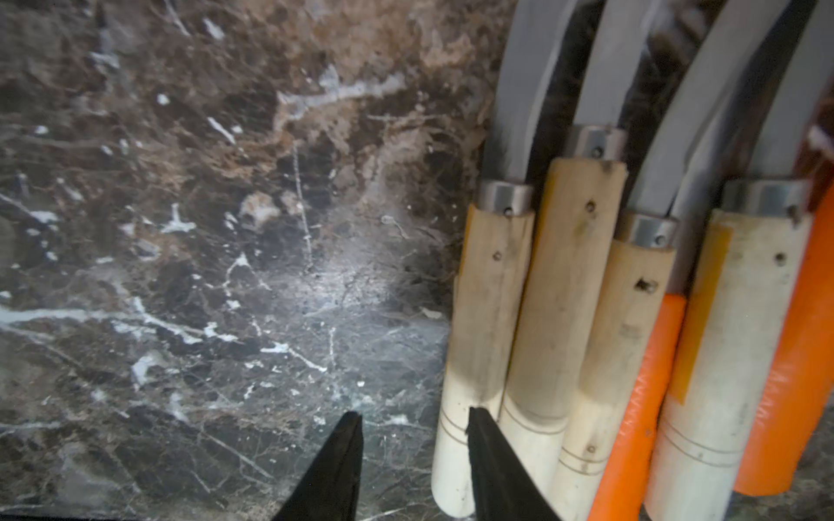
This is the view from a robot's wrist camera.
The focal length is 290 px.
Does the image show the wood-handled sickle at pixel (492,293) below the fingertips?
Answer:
No.
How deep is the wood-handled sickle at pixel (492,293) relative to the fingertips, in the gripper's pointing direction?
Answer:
1.5 cm.
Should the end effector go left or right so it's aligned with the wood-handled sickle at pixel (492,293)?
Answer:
Right.
